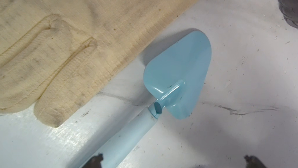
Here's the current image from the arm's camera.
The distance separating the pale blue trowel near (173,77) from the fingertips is 10 cm.
